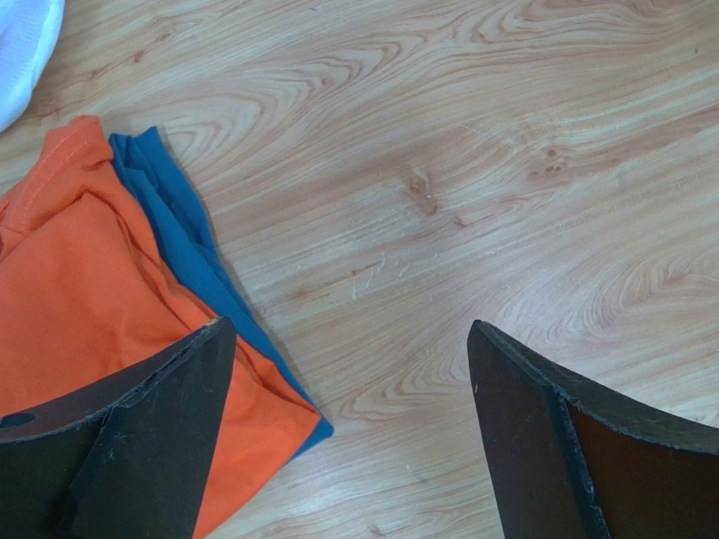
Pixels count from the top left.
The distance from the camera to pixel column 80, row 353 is 0.265 m.
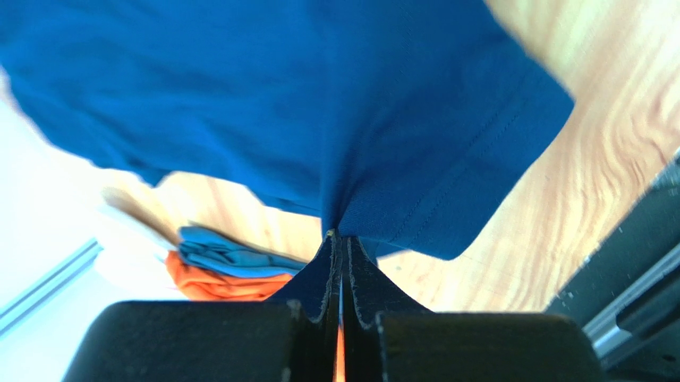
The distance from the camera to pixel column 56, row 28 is 0.273 m.
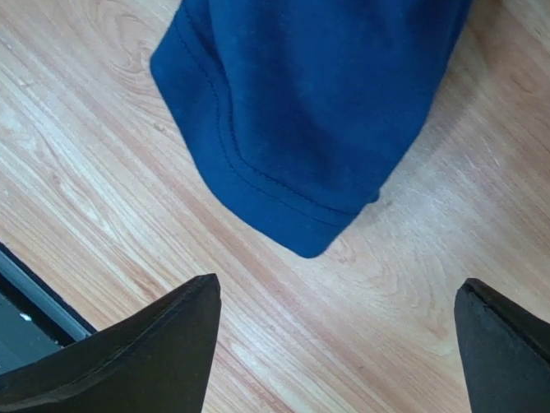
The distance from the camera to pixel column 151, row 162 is 0.244 m.
